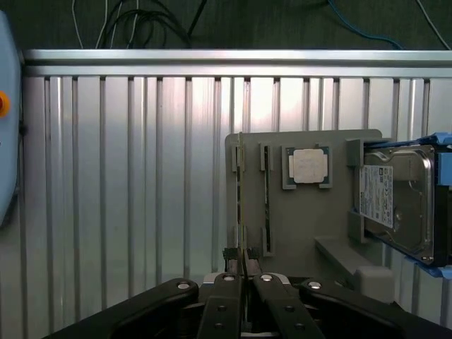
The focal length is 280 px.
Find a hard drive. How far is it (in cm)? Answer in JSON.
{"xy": [404, 176], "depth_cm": 24.9}
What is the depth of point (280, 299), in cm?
9.0
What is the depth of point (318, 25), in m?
1.19
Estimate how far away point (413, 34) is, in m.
1.18
